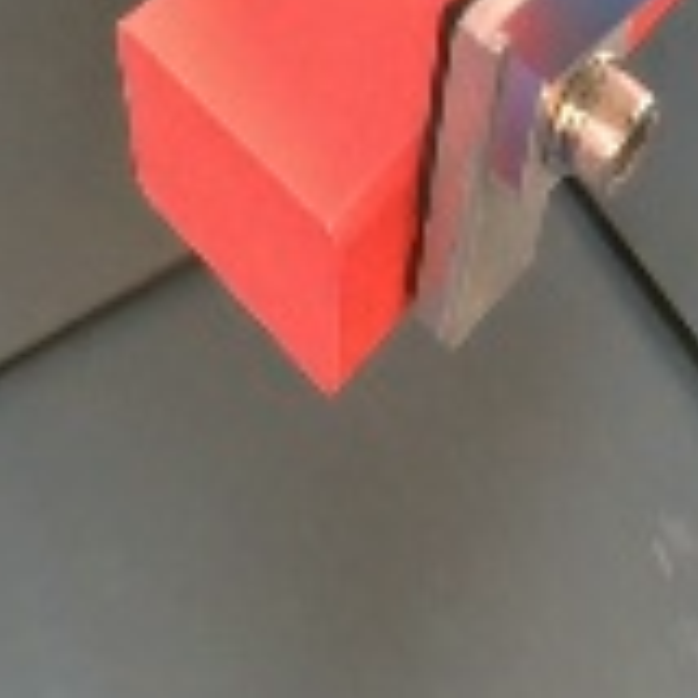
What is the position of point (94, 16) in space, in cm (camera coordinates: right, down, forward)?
(-8.3, -8.1, 32.9)

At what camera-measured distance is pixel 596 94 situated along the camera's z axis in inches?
4.56

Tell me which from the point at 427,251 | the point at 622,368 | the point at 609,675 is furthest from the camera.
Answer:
the point at 622,368

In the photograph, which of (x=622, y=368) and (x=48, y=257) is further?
(x=622, y=368)

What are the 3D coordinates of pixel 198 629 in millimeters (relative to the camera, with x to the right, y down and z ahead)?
(-45, 64, 306)

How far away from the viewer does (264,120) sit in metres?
0.13

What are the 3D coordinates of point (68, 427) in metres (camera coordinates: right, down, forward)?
(-0.092, 0.019, 0.331)

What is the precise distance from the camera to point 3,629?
299 millimetres

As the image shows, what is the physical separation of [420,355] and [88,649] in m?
0.14

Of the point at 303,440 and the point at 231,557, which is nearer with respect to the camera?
the point at 231,557

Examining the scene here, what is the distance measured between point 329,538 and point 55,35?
14.9cm

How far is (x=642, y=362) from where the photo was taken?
0.36 meters

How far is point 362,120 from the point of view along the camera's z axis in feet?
0.43

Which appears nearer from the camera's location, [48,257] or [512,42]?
[512,42]

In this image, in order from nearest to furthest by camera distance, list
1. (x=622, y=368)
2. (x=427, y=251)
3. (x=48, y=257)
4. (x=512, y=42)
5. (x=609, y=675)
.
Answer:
(x=512, y=42) → (x=427, y=251) → (x=609, y=675) → (x=48, y=257) → (x=622, y=368)

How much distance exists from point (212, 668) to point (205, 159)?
18.9 cm

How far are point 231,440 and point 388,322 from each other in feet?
0.66

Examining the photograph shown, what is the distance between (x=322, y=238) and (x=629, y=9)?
0.04 meters

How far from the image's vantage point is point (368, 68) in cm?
13.4

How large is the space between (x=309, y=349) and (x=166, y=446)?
20.4 cm

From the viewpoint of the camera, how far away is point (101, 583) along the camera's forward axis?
0.31 metres

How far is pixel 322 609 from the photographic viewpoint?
0.31 meters

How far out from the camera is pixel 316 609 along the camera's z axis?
1.024 feet
